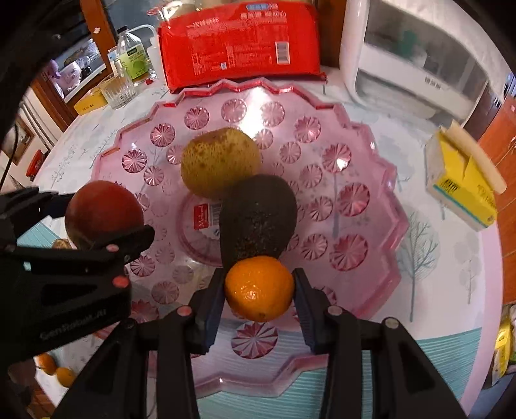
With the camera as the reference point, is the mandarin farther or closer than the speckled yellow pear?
Closer

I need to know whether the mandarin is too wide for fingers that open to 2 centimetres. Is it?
Yep

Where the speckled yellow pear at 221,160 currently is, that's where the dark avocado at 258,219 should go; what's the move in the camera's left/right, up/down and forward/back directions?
2.8 centimetres to the left, 4.5 centimetres up, 1.9 centimetres forward

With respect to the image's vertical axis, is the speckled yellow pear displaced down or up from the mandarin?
Up

